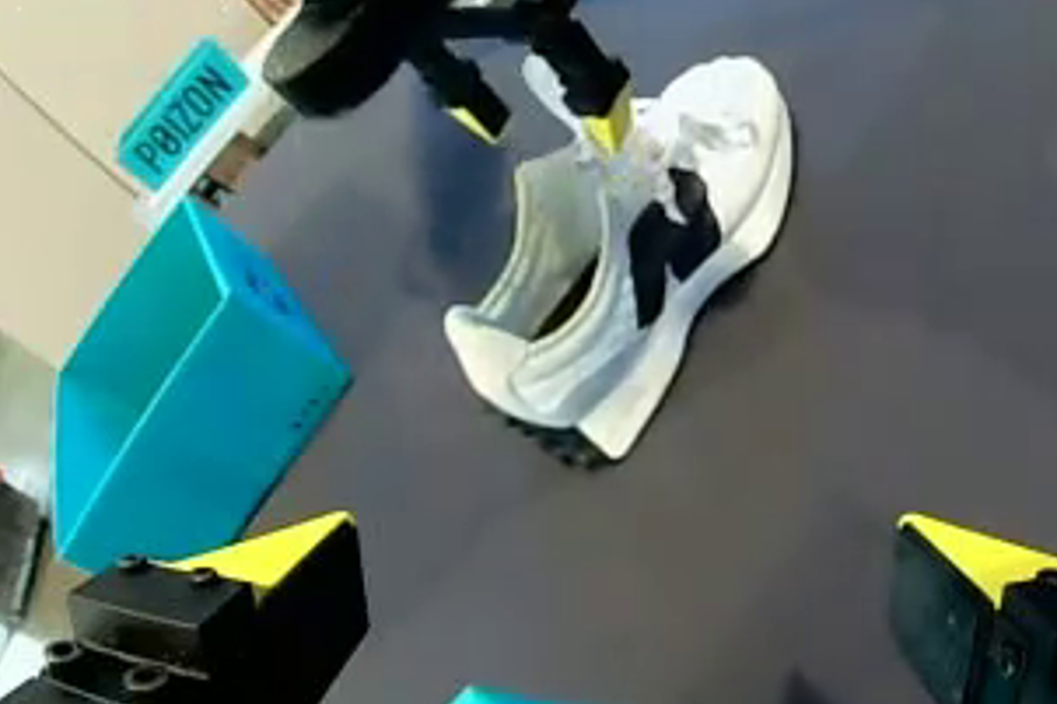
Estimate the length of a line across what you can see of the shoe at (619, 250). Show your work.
Actual span: about 22.7 cm
Endpoints: (560, 431), (677, 79)
Span in pixels = sqrt((677 - 560)^2 + (431 - 79)^2) = 371 px
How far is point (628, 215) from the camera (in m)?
0.40
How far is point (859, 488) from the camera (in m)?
0.34
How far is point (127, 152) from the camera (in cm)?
161.5
